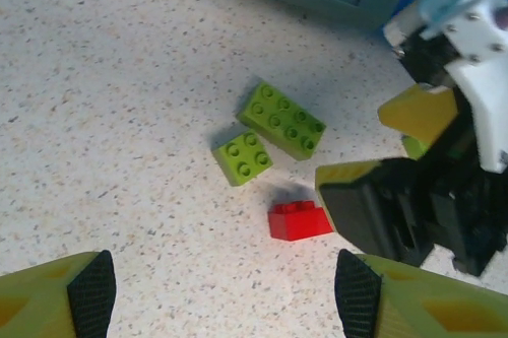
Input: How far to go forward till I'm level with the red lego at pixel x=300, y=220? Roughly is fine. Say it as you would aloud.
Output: Fifteen centimetres
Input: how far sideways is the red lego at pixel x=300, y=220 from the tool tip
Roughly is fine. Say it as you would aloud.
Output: Right by five centimetres
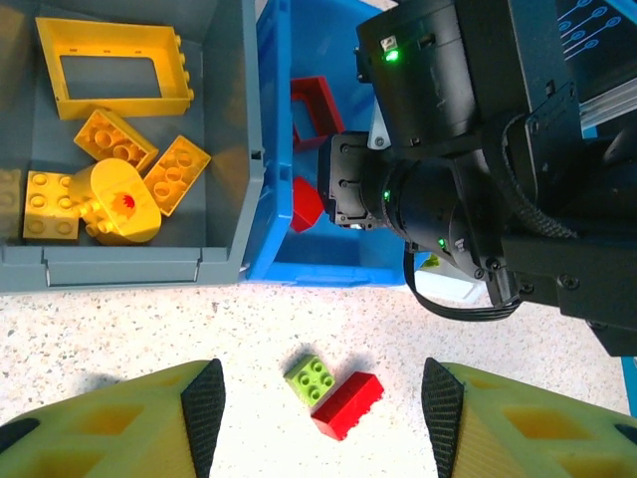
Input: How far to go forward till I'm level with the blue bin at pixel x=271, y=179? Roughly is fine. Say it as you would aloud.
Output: Nineteen centimetres
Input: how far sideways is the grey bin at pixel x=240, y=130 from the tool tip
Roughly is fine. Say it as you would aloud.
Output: Left by six centimetres
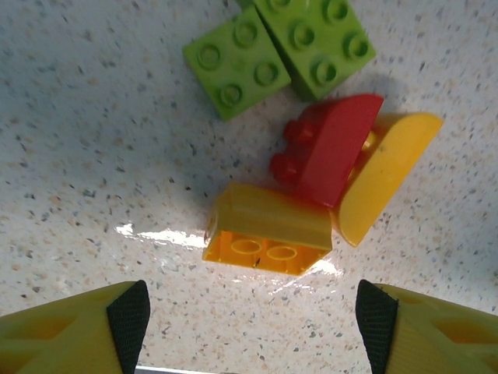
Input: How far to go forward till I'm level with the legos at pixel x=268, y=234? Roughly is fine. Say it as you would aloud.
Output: Three centimetres
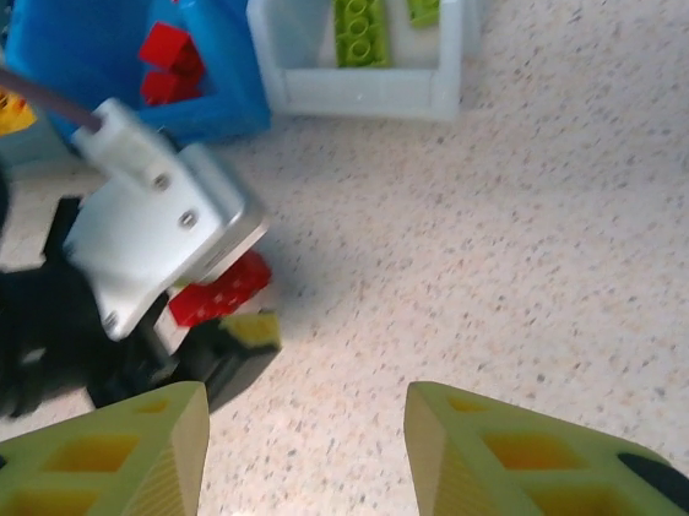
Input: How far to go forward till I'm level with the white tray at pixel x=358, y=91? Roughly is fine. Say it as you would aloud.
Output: Twenty-two centimetres
